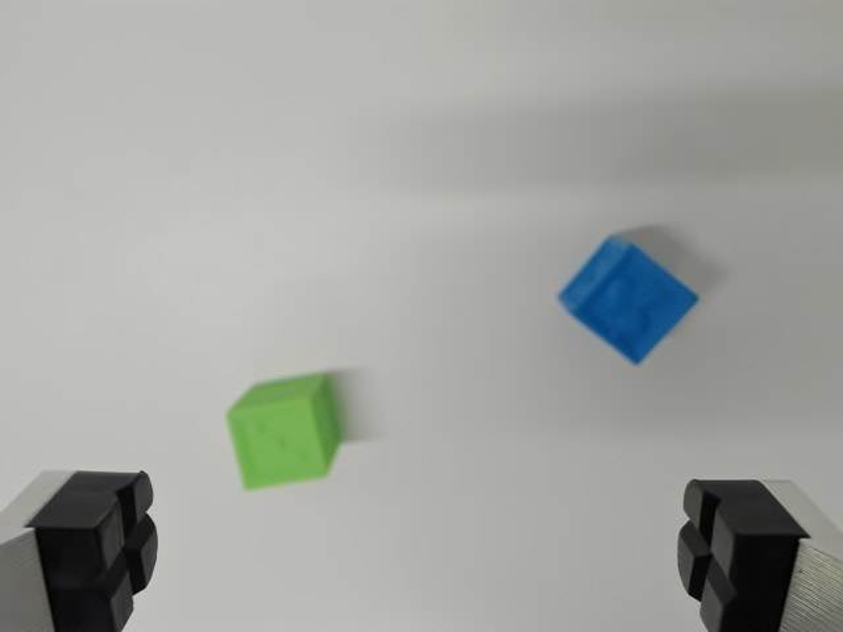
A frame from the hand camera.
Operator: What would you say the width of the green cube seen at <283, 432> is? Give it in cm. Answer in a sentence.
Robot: To fit around the green cube seen at <283, 432>, the fingers should spread 7.8 centimetres.
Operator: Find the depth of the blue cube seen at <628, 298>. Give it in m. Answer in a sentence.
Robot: The distance from the camera to the blue cube seen at <628, 298> is 0.399 metres.
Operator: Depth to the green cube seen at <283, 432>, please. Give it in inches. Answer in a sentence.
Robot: From where the picture was taken, the green cube seen at <283, 432> is about 16.7 inches away.
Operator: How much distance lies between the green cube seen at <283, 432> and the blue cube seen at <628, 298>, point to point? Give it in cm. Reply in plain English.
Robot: Straight-line distance, the green cube seen at <283, 432> to the blue cube seen at <628, 298>: 22.9 centimetres.
